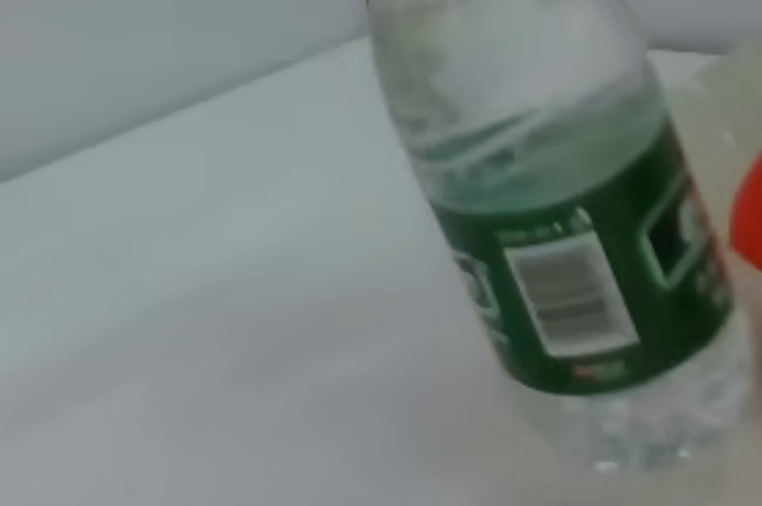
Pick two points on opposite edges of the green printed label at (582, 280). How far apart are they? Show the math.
Actual span ≈ 5.7 cm
Opposite edges: (481, 315), (713, 236)
Span in pixels = √((713 - 481)² + (315 - 236)²) = 245 px
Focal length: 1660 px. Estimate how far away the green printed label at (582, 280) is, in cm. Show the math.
Depth = focal length × actual span / span in pixels = 1660 × 5.7 / 245 = 38.6 cm
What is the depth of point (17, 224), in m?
0.874
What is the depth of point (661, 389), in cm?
39.3
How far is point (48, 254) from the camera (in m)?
0.808
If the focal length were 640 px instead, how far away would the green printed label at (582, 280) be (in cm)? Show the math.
Depth = focal length × actual span / span in pixels = 640 × 5.7 / 245 = 14.9 cm
